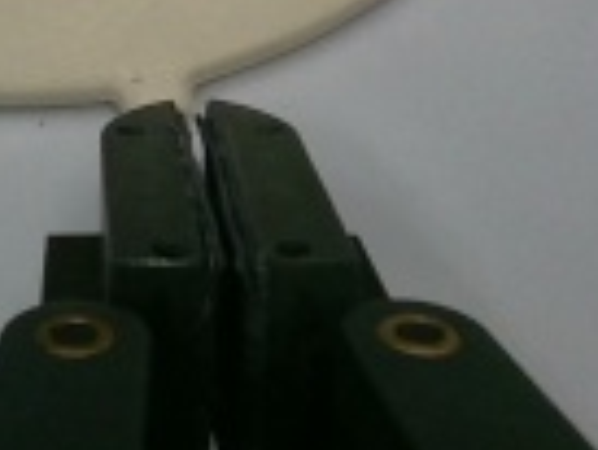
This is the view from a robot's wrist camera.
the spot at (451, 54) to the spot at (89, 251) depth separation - 44 mm
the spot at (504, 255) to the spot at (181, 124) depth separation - 23 mm
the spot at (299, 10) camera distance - 114 mm
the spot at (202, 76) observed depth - 103 mm
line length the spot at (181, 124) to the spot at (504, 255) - 43 mm
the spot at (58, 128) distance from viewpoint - 99 mm
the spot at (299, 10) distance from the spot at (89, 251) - 47 mm
